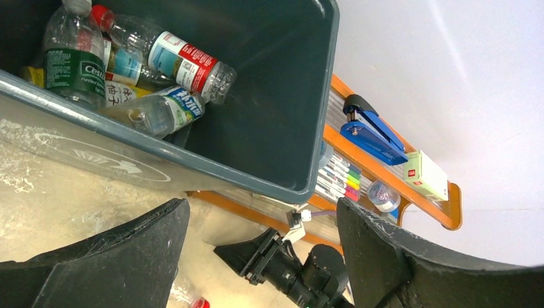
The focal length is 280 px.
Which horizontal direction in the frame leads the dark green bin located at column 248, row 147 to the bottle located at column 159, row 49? Left
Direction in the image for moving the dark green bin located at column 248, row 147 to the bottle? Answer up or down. Up
